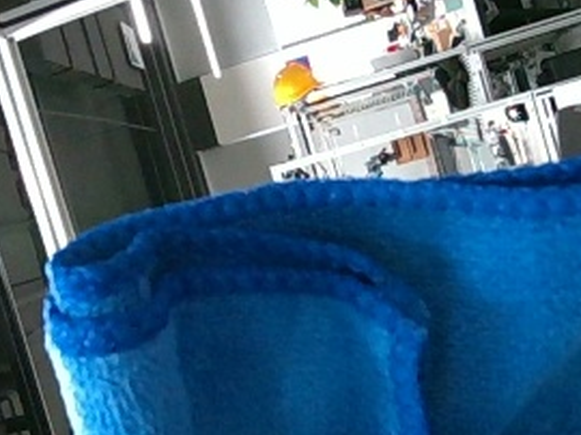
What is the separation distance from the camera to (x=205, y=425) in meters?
0.143

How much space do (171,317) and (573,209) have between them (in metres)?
0.070

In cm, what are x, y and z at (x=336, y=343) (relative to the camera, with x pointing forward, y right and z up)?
(14.3, 0.8, -2.1)

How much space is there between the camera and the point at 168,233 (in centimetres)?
13.5

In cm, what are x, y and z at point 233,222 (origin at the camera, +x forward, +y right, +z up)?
(14.0, -1.0, -0.1)

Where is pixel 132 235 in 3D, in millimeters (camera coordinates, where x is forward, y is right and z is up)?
(134, -26, -3)

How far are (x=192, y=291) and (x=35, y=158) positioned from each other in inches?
46.56

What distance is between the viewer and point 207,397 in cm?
14.2

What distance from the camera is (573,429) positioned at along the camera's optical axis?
158 millimetres

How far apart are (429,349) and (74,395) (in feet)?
0.202

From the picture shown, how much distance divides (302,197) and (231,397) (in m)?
0.037

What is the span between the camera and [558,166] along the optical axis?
14.7 centimetres

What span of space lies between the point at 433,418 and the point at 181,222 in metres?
0.058

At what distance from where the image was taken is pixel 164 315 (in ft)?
0.421

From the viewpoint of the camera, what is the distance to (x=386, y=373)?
144mm

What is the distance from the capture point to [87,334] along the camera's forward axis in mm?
121

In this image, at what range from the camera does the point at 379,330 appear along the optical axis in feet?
0.464
